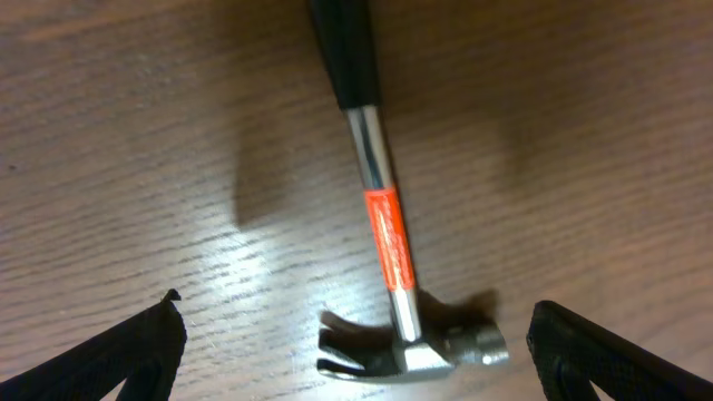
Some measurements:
1. between point [107, 383] and point [567, 267] which is further from camera
(a) point [567, 267] (b) point [107, 383]
a
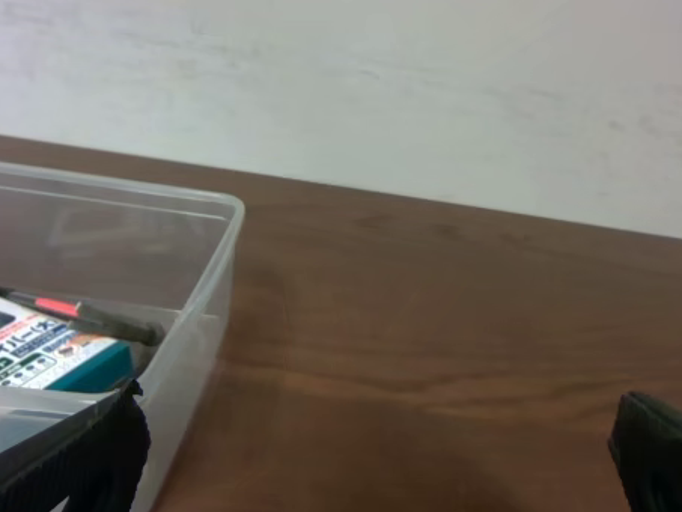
2. between point [458, 68] and point [521, 199] which is further from camera
(a) point [521, 199] (b) point [458, 68]
a
